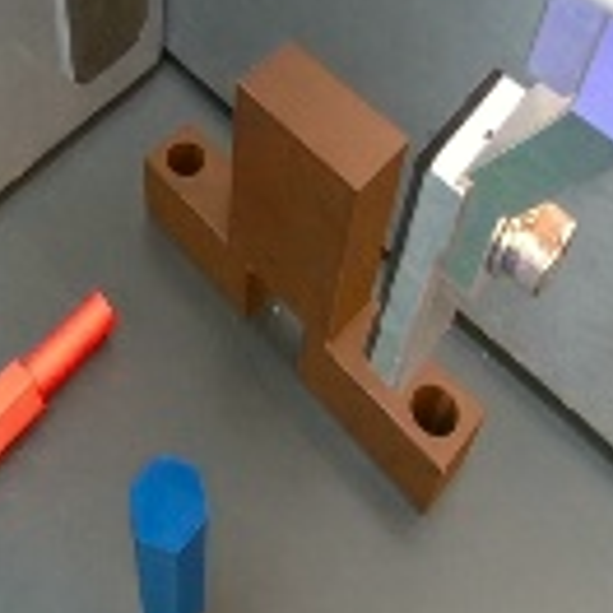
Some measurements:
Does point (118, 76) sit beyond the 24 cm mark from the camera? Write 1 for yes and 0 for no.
1

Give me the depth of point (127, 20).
I'd estimate 14.0 cm.

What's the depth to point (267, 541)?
The camera is 30.1 cm from point (267, 541).

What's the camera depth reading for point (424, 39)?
About 33.9 cm.

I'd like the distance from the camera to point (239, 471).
Point (239, 471) sits about 31.4 cm away.

